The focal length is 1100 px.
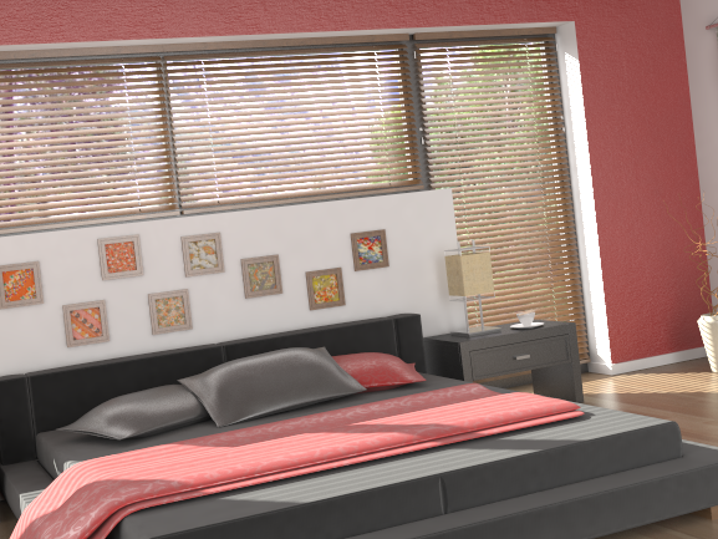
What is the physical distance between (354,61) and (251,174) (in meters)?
0.87

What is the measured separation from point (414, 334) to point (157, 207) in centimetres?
148

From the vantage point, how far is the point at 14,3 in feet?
17.0

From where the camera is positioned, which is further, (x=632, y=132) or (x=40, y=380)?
(x=632, y=132)

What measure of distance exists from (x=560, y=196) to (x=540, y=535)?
3591mm

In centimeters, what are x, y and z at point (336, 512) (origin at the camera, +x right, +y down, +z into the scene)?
(-7, 71, 325)

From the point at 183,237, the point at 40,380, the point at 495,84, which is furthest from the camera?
the point at 495,84

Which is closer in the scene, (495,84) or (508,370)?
(508,370)

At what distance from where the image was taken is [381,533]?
3268mm

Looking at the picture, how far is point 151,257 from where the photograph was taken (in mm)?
5346

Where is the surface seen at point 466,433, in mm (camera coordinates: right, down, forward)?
(368, 565, 3832)

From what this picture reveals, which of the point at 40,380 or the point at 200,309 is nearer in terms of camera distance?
the point at 40,380

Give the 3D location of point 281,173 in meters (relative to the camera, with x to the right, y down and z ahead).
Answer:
(-0.42, -0.52, 5.99)

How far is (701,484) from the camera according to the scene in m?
3.61

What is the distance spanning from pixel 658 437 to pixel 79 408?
2.62 m

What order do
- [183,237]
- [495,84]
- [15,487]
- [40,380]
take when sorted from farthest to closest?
[495,84], [183,237], [40,380], [15,487]

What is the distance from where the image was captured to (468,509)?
3.42 metres

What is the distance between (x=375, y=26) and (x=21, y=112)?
1.92m

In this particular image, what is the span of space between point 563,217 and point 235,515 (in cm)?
398

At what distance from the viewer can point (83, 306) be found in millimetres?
5204

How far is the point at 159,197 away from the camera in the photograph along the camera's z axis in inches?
222

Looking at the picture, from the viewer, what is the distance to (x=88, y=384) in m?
5.04

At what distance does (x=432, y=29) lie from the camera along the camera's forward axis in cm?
617
